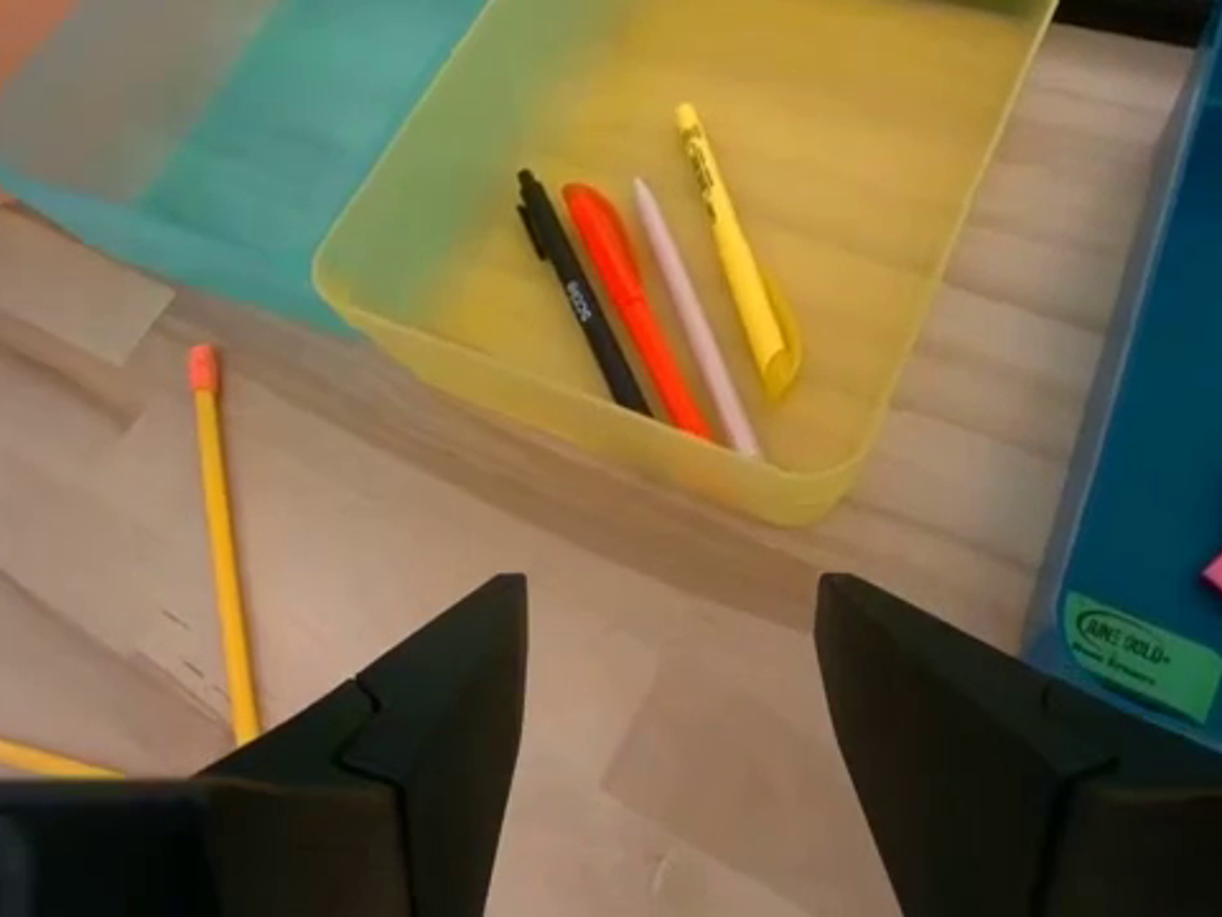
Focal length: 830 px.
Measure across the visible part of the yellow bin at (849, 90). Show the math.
Real size ~ 19.7 cm
Edge pixels: (443, 70), (939, 276)
Size in pixels = sqrt((939 - 443)**2 + (276 - 70)**2) = 537 px
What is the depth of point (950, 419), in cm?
28.0
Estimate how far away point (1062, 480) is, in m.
0.27
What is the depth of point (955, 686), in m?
0.07
